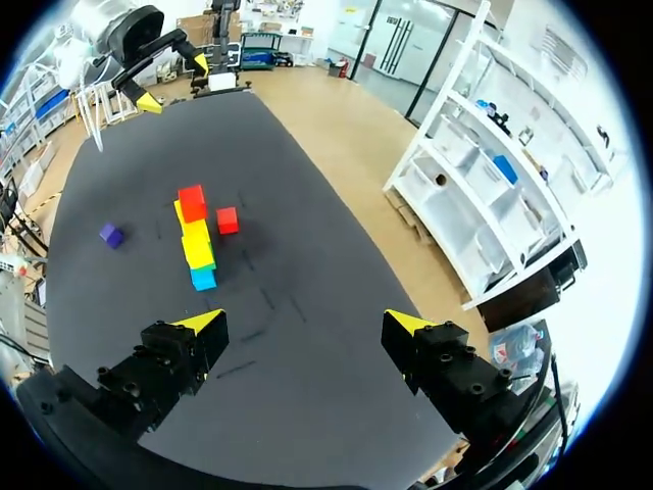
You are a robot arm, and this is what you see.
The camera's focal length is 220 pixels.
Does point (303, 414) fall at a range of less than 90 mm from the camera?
no

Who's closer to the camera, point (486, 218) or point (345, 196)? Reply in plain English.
Point (486, 218), I think.

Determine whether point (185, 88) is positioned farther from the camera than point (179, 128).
yes

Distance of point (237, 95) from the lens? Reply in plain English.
Close to 615 mm.

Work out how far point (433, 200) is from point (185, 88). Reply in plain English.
Around 3222 mm, point to point.

